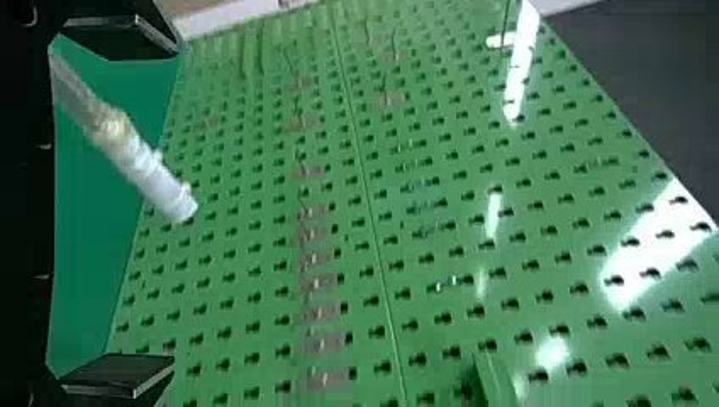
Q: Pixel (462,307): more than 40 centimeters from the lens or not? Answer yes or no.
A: Yes.
